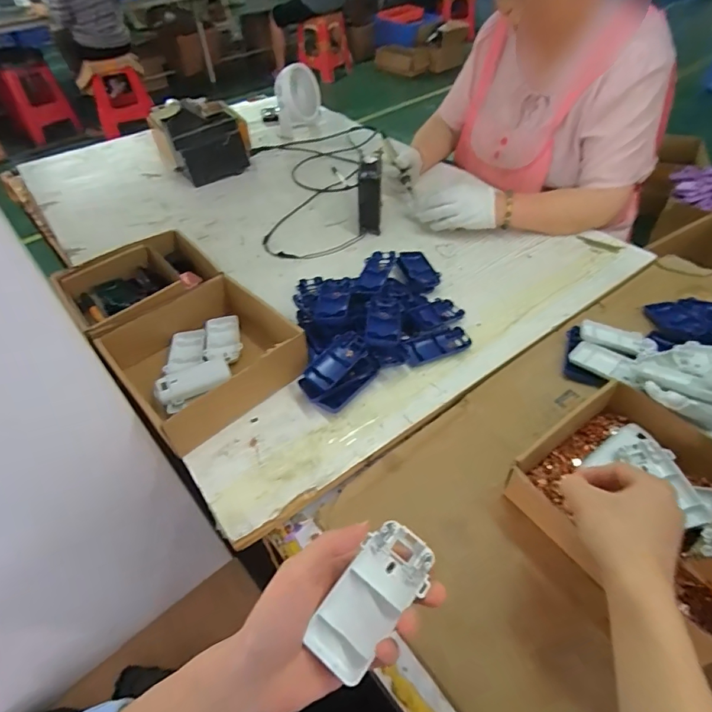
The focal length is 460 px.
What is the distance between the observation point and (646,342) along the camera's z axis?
62.4 cm

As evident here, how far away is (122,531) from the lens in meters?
0.57

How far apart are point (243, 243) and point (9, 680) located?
2.319 feet

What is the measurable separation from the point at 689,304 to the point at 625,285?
0.300ft

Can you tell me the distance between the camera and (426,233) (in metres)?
0.86

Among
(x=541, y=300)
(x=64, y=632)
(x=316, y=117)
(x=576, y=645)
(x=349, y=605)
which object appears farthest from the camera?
(x=316, y=117)

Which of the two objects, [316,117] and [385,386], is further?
[316,117]

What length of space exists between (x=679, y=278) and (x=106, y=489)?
0.90m

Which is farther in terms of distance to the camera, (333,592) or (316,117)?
(316,117)

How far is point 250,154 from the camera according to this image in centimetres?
108.9

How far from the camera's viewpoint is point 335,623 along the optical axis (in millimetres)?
298

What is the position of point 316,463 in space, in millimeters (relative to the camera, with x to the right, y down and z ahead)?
(-47, 126, 536)

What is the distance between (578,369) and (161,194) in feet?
3.08

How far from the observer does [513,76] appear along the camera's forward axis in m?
0.90

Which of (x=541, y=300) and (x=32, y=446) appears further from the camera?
(x=541, y=300)

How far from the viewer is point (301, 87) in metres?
1.16

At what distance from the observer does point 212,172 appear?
1.05m

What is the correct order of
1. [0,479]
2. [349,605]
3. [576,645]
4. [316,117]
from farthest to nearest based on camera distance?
[316,117] > [0,479] > [576,645] > [349,605]

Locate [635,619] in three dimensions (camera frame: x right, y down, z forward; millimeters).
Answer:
(182, 172, 297)

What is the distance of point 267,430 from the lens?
569 mm

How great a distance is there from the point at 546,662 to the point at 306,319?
47.9 centimetres

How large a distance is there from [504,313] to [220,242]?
547mm

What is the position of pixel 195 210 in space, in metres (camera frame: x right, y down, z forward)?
(-0.340, -0.309, 0.966)
